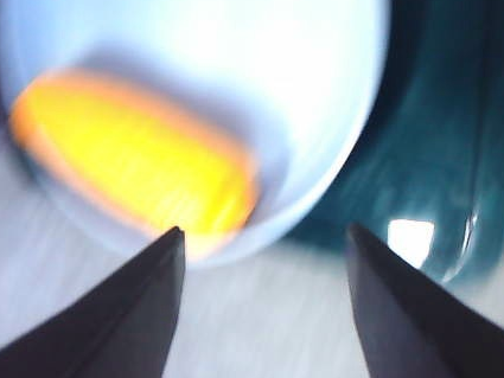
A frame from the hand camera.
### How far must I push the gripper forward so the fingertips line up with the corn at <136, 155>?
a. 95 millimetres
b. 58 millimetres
a

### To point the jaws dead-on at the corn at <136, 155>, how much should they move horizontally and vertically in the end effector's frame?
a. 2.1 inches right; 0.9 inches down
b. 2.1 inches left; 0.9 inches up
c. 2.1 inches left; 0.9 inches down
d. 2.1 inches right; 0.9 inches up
c

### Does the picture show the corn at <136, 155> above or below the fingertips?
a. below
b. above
b

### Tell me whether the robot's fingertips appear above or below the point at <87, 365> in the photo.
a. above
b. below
a

